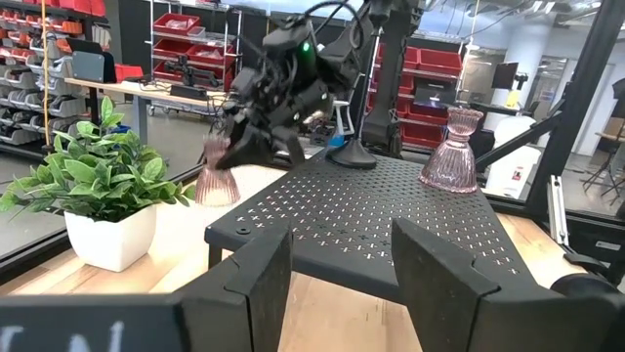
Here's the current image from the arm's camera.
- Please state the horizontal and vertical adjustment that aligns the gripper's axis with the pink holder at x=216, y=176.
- To center the pink holder at x=216, y=176 on the tool axis, the gripper moves 15.3 centimeters left and 9.6 centimeters down.
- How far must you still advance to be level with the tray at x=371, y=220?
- Moving straight along its axis, the tool tip reaches the level of the tray at x=371, y=220 after 13.4 centimeters.
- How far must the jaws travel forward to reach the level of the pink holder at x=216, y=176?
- The approach depth from the fingertips to the pink holder at x=216, y=176 is about 33.1 centimeters.
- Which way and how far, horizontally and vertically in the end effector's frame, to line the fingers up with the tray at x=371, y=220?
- The alignment correction needed for the tray at x=371, y=220 in gripper coordinates is 3.5 centimeters right and 6.4 centimeters down.
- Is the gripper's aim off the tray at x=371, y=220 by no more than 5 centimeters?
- No.
